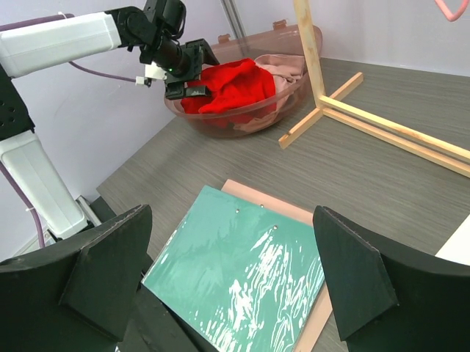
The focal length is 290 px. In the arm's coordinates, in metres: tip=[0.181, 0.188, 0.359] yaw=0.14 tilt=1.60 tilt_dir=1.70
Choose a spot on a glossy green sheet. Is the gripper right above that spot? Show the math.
Glossy green sheet: at (242, 265)
Going straight down, the gripper lands at: (325, 346)
Offset right in the picture: about -0.115 m
Offset up in the picture: about 0.129 m
Picture right, in the arm's axes = (cos(yaw), sin(yaw)) = (cos(0.14), sin(0.14)) = (0.990, 0.140)
Picture up, in the arm's axes = (-sin(yaw), cos(yaw)) = (-0.140, 0.990)
Move = offset right * picture right + offset up * picture up = -0.115 * (0.990, 0.140) + 0.129 * (-0.140, 0.990) = (-0.132, 0.112) m
Target = tip + move = (0.181, 0.188) + (-0.132, 0.112) = (0.049, 0.300) m
Distance to move = sqrt((-0.132)^2 + 0.112^2) = 0.173 m
Lined up (within 0.02 m)? 0.173 >= 0.02, so no
